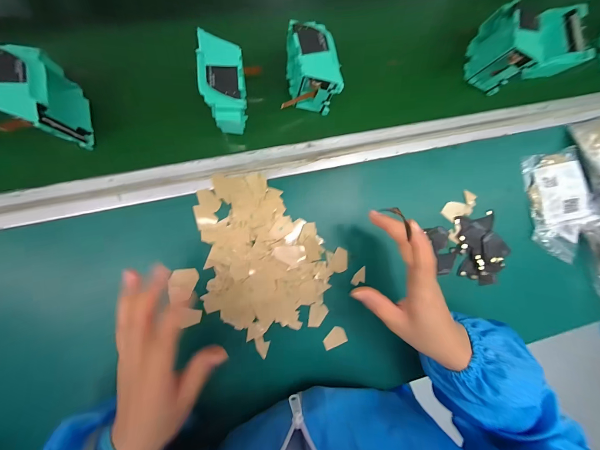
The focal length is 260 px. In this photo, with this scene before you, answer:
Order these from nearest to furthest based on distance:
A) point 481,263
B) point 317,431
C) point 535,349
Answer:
point 317,431 → point 481,263 → point 535,349

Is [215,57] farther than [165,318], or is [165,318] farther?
[215,57]

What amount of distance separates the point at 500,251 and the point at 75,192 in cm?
53.5

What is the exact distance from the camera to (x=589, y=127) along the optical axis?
36.8cm

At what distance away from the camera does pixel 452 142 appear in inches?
13.76

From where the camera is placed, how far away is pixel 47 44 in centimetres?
29.7

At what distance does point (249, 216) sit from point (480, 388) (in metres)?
0.29

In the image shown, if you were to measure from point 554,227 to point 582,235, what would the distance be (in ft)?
0.17

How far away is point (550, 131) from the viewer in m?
0.37

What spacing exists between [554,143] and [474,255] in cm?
20.8

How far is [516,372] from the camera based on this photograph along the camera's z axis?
0.25 meters

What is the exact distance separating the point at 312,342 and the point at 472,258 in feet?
0.81

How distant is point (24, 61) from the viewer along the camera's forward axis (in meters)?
0.22

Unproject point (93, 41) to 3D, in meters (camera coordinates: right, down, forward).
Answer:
(-0.263, -0.233, 0.326)

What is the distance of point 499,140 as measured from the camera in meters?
0.36

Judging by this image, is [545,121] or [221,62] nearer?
[221,62]

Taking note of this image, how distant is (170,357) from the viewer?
203mm

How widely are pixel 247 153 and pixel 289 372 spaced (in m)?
0.28

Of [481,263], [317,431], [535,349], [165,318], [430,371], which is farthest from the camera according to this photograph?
[535,349]

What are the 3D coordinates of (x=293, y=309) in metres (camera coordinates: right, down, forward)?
(-0.008, 0.105, 0.320)

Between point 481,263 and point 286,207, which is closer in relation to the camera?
point 286,207

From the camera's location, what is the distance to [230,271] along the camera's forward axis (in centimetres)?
30.0

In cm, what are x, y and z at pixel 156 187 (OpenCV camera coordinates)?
(-16.7, -4.4, 29.8)
